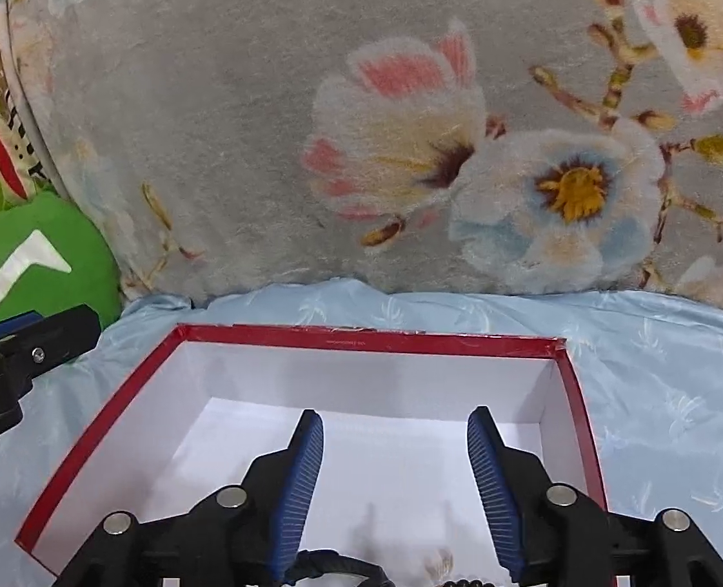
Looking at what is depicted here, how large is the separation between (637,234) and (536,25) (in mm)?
228

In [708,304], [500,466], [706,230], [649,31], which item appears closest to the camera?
[500,466]

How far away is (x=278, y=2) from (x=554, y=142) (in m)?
0.268

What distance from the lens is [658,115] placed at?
24.7 centimetres

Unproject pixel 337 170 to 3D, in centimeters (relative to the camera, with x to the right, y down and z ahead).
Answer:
(-2.4, -11.9, 37.5)

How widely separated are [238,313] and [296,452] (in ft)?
1.210

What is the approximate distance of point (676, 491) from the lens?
0.691 ft

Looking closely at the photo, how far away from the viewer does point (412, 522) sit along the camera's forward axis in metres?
0.243

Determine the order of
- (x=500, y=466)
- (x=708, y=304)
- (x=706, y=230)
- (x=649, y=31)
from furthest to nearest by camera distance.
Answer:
1. (x=708, y=304)
2. (x=706, y=230)
3. (x=649, y=31)
4. (x=500, y=466)

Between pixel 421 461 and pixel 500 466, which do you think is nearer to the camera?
pixel 500 466

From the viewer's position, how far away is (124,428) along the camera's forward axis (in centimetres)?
26.4

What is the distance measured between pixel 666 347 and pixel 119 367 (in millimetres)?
610

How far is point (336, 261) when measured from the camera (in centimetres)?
45.4

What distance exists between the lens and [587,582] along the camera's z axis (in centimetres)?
4.5

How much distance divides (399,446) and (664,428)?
0.767ft

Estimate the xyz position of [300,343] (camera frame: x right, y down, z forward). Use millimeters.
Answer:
(-48, 39, 313)

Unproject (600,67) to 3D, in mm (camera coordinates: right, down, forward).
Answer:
(186, -189, 242)

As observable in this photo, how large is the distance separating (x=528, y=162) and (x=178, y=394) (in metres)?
0.378

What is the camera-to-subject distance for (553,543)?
0.059 m

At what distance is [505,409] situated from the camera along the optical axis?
0.297 metres

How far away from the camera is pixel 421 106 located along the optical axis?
0.312m

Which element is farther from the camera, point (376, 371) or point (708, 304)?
point (708, 304)

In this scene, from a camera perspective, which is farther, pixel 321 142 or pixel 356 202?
pixel 356 202
